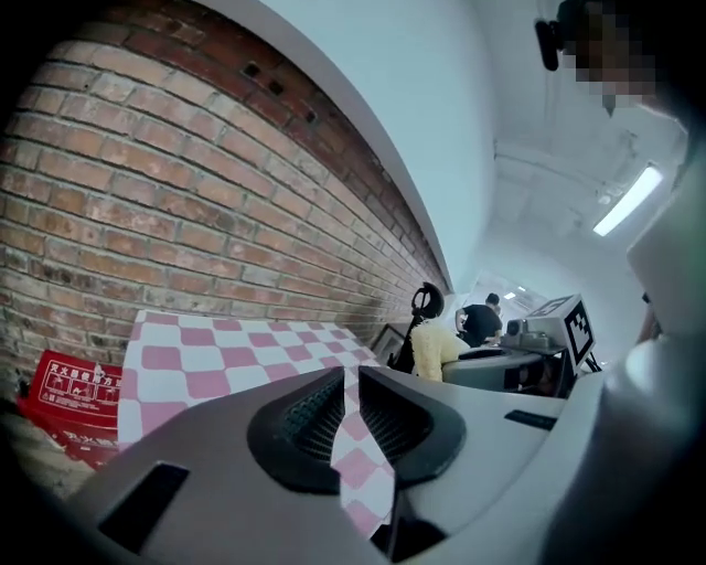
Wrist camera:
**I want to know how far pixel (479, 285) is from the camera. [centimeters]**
289.7

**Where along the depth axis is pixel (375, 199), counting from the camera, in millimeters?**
629

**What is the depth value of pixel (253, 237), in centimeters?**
40.0

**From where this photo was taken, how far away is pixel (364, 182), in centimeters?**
55.6

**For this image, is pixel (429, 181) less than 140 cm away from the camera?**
yep

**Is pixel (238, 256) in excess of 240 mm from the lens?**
yep

